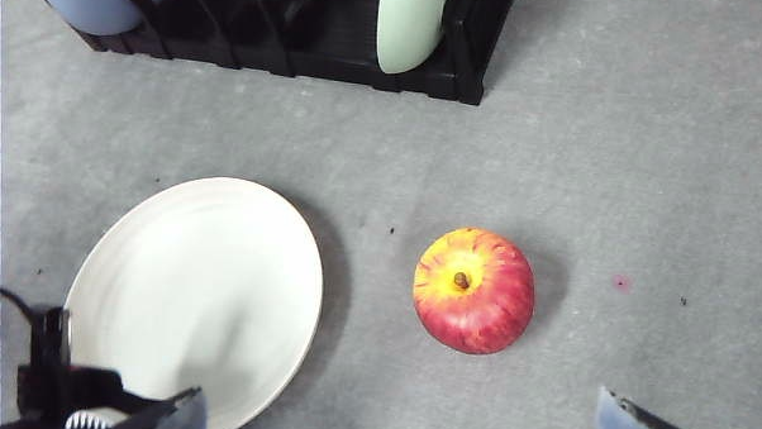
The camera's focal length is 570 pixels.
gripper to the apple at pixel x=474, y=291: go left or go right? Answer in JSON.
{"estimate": "right"}
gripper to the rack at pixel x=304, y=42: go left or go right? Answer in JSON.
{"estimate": "left"}
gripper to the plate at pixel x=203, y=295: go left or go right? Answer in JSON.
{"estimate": "left"}
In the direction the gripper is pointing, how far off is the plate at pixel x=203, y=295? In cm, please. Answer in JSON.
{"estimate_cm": 28.3}
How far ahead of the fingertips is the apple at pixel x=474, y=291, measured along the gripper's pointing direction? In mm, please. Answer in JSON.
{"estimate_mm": 177}
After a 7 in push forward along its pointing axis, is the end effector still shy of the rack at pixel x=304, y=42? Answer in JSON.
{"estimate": true}
